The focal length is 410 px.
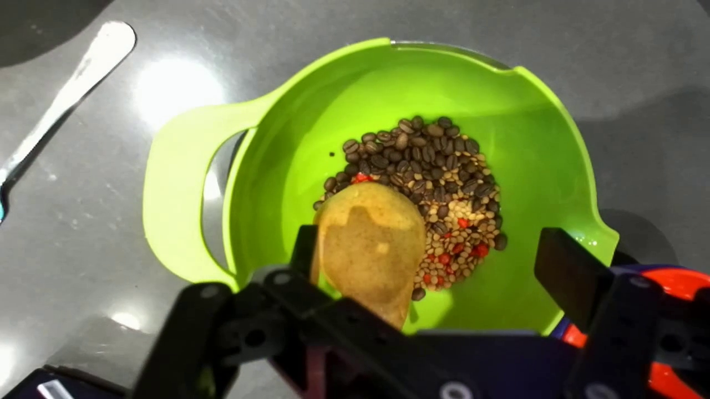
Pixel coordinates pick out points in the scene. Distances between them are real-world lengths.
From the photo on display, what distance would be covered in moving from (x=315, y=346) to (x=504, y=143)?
0.194 m

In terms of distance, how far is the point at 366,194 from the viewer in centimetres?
22.4

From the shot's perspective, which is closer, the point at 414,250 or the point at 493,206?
the point at 414,250

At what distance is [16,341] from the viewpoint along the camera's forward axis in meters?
0.284

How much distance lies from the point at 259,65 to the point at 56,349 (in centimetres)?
24.5

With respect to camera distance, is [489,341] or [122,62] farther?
[122,62]

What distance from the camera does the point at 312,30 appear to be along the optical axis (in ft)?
0.877

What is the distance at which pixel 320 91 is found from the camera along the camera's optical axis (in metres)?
0.237

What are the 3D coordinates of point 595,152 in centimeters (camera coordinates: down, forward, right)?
(-3.6, 29.8, 17.6)

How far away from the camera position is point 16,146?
263 millimetres

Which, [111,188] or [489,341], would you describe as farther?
[111,188]

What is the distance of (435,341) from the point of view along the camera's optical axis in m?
0.092

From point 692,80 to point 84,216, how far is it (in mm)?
438

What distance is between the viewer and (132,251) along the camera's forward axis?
0.280 meters

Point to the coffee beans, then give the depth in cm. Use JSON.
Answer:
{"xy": [432, 154], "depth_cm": 26.3}

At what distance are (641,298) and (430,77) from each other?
166mm

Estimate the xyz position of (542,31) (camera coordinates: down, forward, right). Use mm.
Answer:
(-116, 281, 128)

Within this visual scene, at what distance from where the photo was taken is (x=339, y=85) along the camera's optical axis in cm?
23.9
